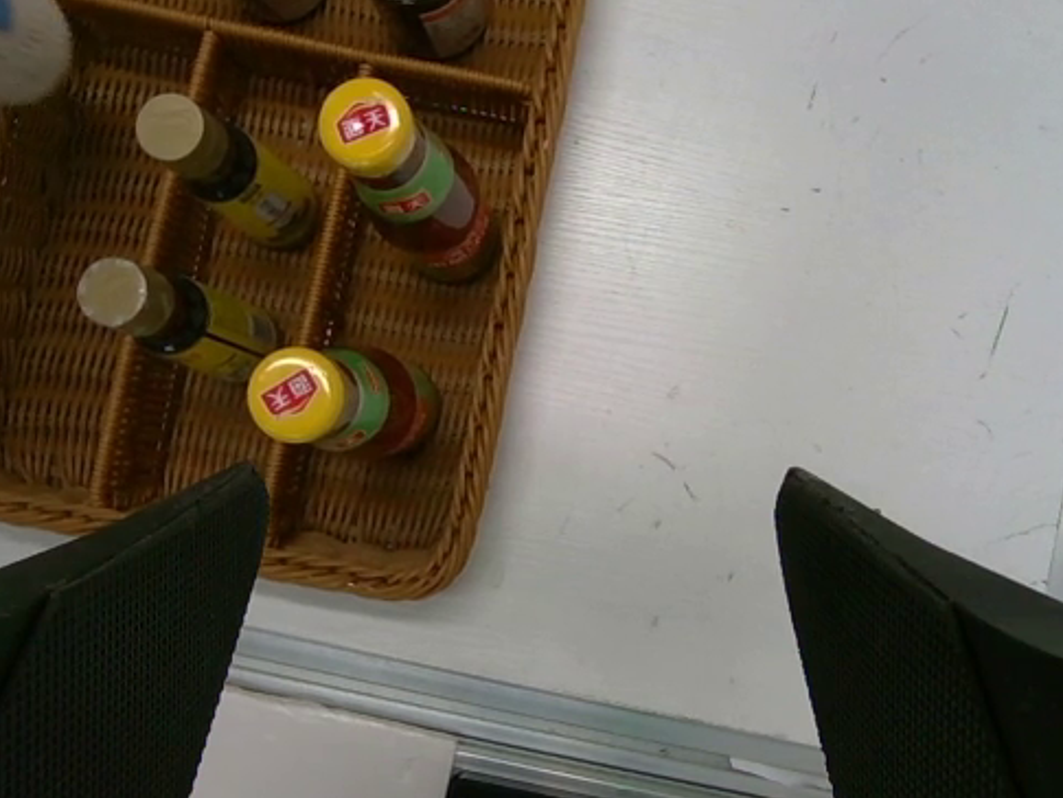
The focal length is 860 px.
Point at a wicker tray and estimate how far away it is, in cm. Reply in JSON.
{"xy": [51, 426], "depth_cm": 48.3}
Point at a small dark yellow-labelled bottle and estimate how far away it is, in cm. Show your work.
Pixel: (220, 163)
Opposite edges: (204, 201), (250, 140)
Apparent size = √((250 - 204)² + (201 - 140)²) = 76 px
Physical size ≈ 3.4 cm
Depth = focal length · physical size / apparent size = 860 · 3.4 / 76 = 38.5 cm
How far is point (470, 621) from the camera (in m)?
0.487
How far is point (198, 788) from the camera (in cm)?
47.8
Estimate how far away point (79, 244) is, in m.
0.488
